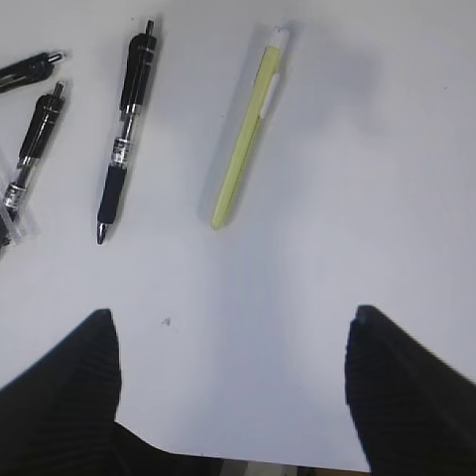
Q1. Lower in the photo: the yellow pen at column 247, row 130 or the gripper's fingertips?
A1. In the photo, the gripper's fingertips appear lower than the yellow pen at column 247, row 130.

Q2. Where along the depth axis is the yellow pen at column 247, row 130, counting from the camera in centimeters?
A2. 29.6 cm from the camera.

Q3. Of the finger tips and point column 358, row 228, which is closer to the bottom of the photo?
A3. The finger tips are closer to the bottom edge than point column 358, row 228.

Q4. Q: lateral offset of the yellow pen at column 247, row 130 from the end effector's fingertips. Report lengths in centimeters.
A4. 1.5 cm to the right, roughly.

